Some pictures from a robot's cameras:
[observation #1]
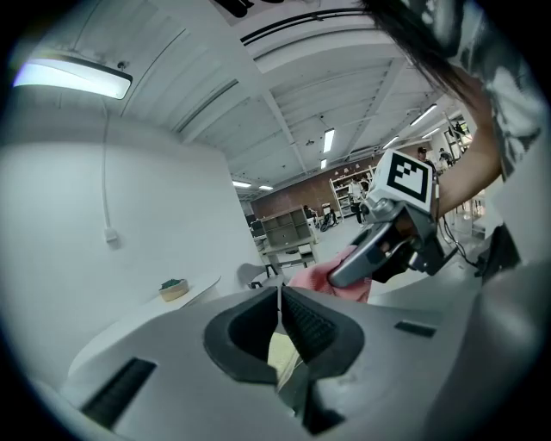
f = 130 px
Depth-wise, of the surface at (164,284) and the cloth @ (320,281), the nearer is the cloth @ (320,281).
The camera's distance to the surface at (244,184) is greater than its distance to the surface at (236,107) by 231cm.
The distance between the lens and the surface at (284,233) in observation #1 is 261cm.
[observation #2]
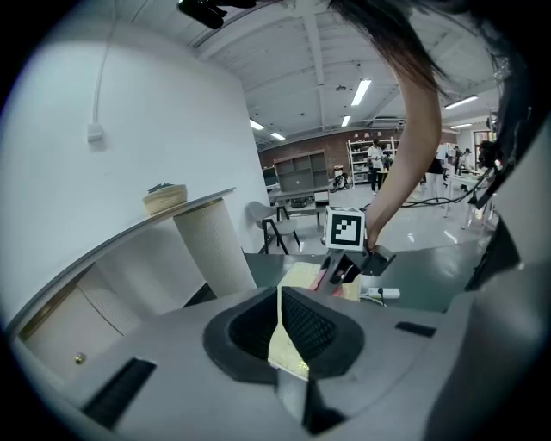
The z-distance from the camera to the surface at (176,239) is 80cm.
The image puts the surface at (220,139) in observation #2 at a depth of 125cm.
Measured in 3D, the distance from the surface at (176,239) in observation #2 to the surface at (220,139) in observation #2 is 114cm.
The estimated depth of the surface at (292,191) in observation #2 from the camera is 230cm.
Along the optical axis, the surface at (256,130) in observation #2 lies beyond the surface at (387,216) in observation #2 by 401cm.
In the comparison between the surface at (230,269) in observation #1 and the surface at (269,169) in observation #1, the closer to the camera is the surface at (230,269) in observation #1.
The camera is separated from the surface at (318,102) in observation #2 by 275cm.
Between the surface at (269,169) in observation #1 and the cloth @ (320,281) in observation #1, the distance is 458cm.
